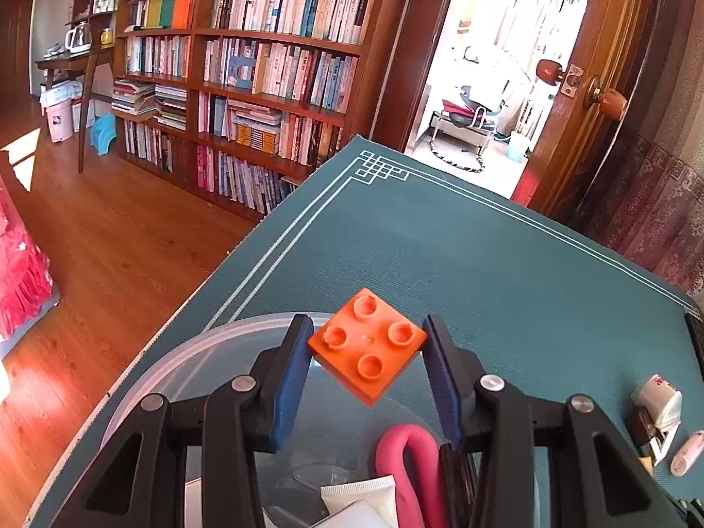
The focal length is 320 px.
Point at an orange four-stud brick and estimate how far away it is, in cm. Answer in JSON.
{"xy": [367, 347], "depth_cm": 10.1}
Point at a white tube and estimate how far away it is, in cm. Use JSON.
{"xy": [358, 495], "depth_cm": 11.6}
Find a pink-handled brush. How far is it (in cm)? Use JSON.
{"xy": [415, 462], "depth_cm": 14.0}
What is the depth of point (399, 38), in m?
0.965
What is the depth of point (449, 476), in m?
0.126
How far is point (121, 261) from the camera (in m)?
1.001
